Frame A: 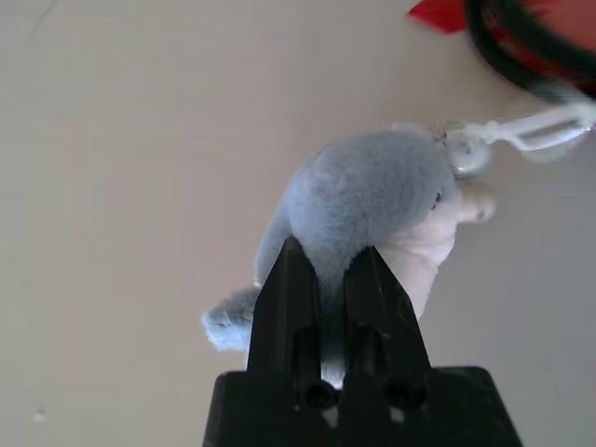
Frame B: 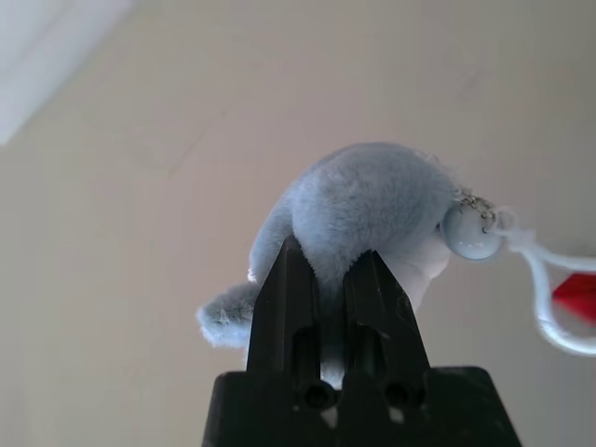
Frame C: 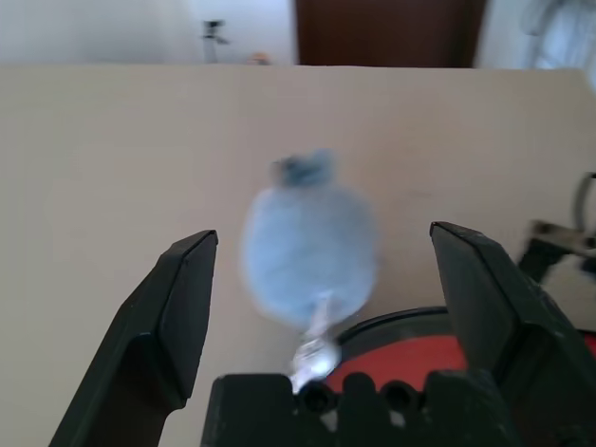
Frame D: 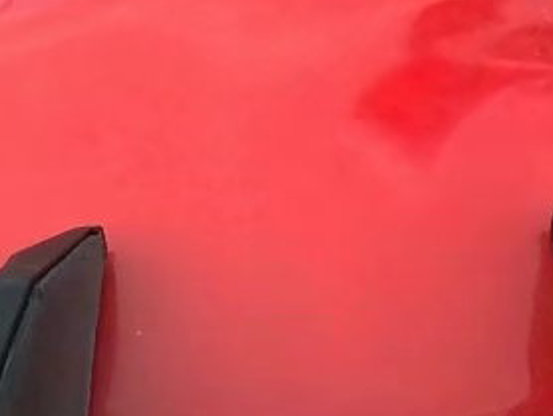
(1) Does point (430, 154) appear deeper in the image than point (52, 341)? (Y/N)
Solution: Y.
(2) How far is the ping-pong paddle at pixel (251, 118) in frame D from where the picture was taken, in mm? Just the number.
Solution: 146
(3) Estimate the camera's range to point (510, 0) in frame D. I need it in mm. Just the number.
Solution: 157
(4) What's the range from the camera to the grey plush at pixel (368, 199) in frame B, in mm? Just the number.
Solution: 108
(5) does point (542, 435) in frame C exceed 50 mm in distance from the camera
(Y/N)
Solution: Y.
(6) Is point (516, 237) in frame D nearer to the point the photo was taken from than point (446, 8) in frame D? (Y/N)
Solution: Y.
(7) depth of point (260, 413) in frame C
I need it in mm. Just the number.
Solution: 60
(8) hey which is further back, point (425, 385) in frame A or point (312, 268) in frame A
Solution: point (312, 268) in frame A
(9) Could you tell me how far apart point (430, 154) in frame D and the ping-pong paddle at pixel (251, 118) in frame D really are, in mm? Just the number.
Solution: 33
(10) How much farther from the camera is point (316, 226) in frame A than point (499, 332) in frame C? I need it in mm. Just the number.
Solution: 23
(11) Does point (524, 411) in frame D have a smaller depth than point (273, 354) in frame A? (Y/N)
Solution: N.
